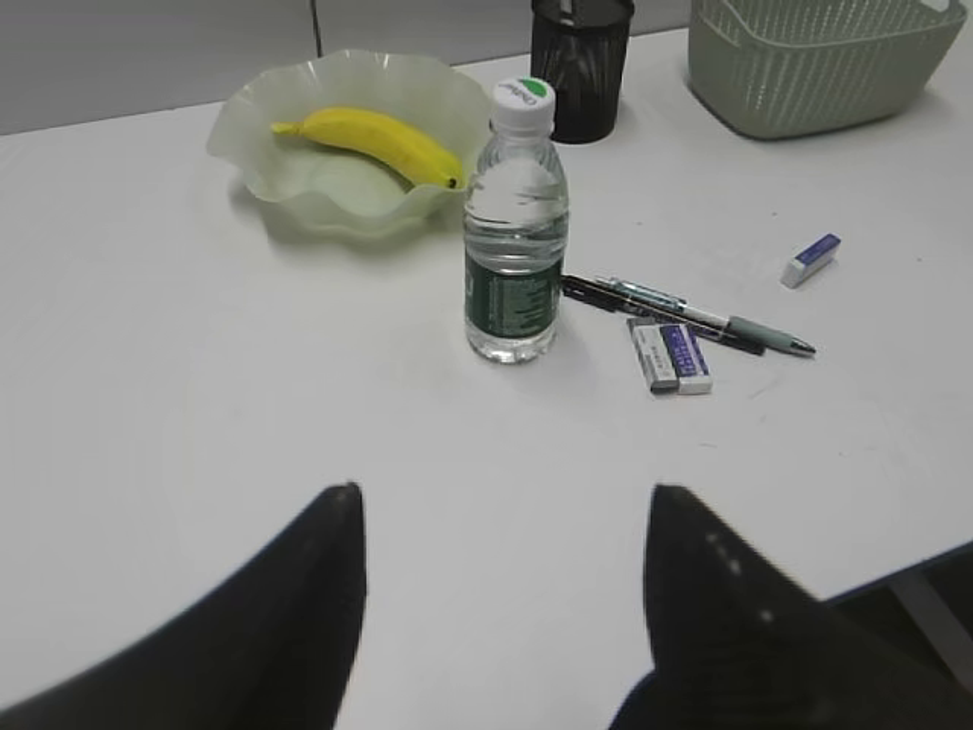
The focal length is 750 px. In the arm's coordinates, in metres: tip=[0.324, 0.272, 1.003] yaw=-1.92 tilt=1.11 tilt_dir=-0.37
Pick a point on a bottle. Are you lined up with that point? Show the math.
Bottle: at (516, 245)
Where the gripper would land if lowered straight down: below the image
Error right in the image ≈ 0.017 m
Error up in the image ≈ 0.248 m
Image right, in the arm's axes = (cos(yaw), sin(yaw)) = (cos(-1.92), sin(-1.92)) = (-0.342, -0.940)
Image up, in the arm's axes = (-sin(yaw), cos(yaw)) = (0.940, -0.342)
Move = error right × image right + error up × image up = 0.017 × (-0.342, -0.940) + 0.248 × (0.940, -0.342) = (0.227, -0.101) m
Goal = tip + move = (0.324, 0.272) + (0.227, -0.101) = (0.551, 0.171) m
Distance to move = √(0.227² + (-0.101)²) = 0.248 m
Lined up (within 0.02 m)? 0.248 ≥ 0.02, so no
